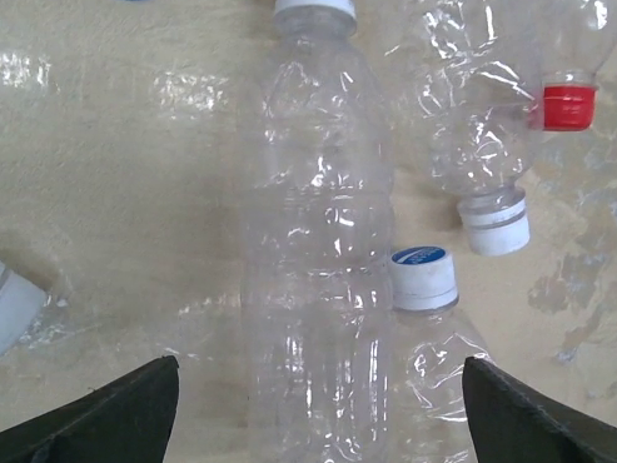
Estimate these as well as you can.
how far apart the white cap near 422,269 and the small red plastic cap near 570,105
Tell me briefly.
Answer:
Estimated: 107 mm.
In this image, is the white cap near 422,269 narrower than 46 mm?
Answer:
Yep
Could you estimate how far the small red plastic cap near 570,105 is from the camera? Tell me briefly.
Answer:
Close to 227 mm.
